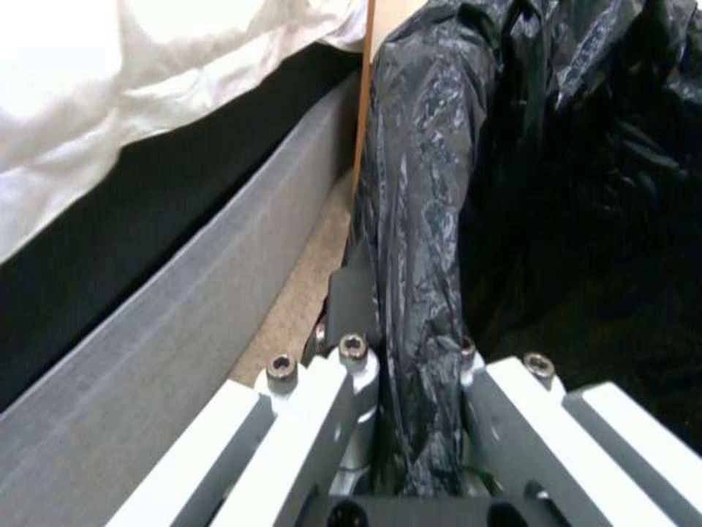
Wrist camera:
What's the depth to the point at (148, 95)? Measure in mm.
285
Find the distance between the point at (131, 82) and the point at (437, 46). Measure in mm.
241
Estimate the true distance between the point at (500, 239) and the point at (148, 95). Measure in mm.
276
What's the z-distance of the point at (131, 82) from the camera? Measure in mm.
259
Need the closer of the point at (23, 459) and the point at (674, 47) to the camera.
point at (674, 47)
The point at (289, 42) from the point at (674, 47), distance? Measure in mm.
428
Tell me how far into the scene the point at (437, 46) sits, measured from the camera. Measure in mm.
119
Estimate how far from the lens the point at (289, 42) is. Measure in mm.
480
